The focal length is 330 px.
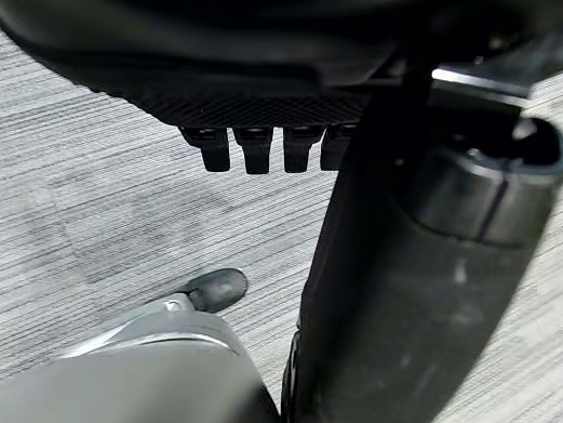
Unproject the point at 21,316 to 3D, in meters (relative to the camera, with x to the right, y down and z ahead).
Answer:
(-0.401, 0.161, 0.495)

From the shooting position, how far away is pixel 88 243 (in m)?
0.521

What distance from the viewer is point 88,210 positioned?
52.2 cm

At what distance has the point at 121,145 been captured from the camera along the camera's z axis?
538 millimetres

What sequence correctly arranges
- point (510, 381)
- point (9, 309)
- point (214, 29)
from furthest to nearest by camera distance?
point (510, 381)
point (9, 309)
point (214, 29)

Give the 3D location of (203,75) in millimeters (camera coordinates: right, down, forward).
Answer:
(-15, -26, 63)

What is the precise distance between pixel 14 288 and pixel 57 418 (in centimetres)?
51.8

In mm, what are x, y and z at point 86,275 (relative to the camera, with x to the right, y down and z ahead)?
(-312, 103, 520)

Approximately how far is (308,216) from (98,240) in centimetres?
36.0

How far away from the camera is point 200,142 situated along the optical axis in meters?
0.125

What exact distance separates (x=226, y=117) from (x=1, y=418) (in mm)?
122

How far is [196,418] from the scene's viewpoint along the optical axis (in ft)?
0.350

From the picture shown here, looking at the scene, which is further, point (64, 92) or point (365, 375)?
point (64, 92)

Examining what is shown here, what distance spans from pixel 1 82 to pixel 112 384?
59.6 cm

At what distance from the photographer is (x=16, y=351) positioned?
19.40 inches

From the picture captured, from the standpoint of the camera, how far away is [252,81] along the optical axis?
0.211 ft

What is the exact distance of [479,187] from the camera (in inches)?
1.78

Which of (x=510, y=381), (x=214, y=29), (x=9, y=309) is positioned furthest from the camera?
(x=510, y=381)

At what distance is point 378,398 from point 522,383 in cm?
87.4

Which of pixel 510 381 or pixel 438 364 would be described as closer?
pixel 438 364

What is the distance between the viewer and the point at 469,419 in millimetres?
674

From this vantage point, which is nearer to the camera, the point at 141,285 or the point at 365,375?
the point at 365,375
